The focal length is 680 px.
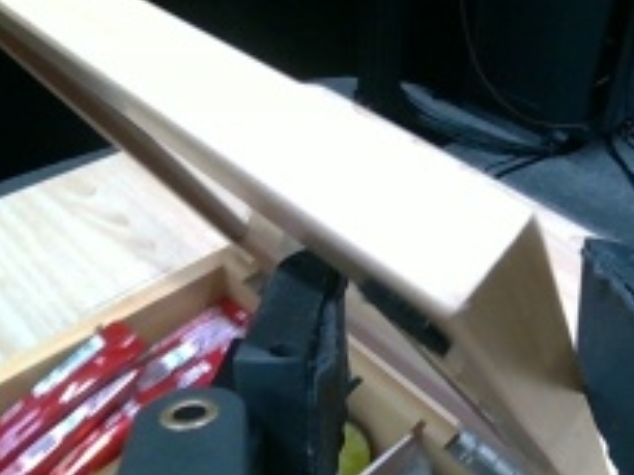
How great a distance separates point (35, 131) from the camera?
134.7cm

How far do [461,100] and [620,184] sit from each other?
1.487 feet

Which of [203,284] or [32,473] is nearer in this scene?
[32,473]

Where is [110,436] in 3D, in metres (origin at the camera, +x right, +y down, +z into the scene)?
(-0.082, 0.080, 0.282)

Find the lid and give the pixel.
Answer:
(215, 107)

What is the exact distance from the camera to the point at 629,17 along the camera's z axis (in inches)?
59.21

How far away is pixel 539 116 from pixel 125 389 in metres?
1.535

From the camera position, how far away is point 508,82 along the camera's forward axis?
1.623m

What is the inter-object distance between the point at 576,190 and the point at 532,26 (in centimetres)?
40.5

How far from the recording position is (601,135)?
167.7cm

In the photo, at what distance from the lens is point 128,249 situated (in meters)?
0.478

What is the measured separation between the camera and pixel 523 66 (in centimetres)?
158.4

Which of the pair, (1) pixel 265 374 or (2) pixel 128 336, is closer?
(1) pixel 265 374

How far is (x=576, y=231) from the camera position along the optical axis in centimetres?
48.4

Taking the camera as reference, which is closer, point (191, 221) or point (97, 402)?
point (97, 402)

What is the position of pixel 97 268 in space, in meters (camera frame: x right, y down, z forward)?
(-0.141, 0.021, 0.464)

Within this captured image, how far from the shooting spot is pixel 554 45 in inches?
60.04

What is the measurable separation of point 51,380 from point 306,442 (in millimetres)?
262
